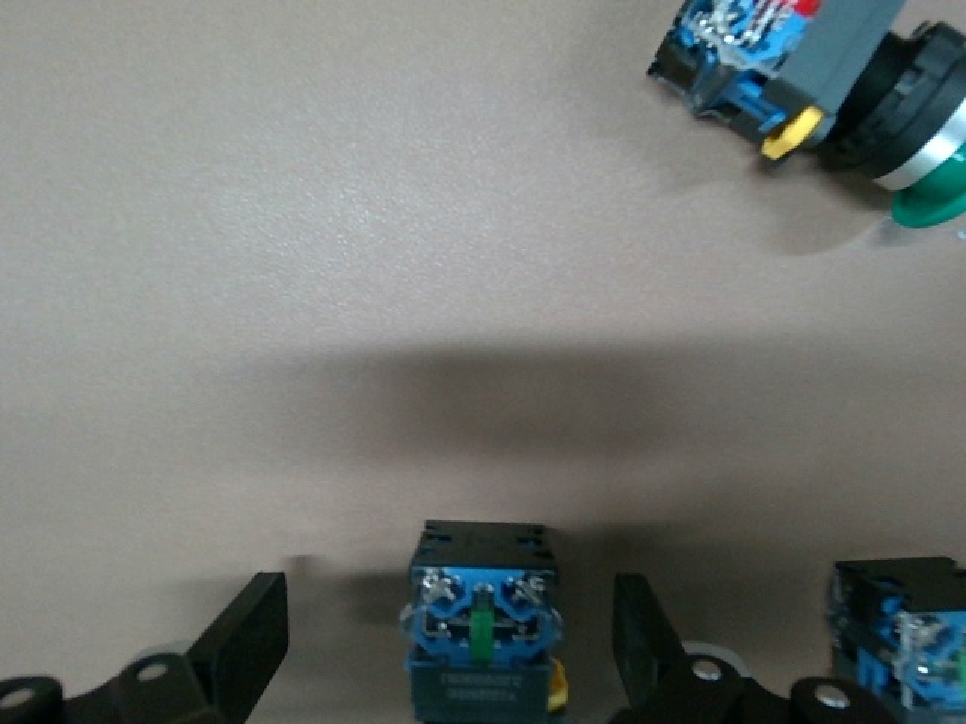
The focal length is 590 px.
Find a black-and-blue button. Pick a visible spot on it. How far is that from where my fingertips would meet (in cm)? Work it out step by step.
Where the fingertips would meet: at (451, 589), depth ≈ 16.4 cm
Black-and-blue button: at (480, 611), depth ≈ 13.4 cm
Forward = object depth − fingertip depth = 13.4 − 16.4 = -3.0 cm
Right of the fingertips ≈ 0.9 cm
Down from the fingertips ≈ -0.7 cm
Distance = √(forward² + right² + down²) = √((-3.0)² + 0.9² + (-0.7)²) = 3.2 cm
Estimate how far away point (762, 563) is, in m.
0.17
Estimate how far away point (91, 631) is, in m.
0.16
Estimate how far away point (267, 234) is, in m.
0.15
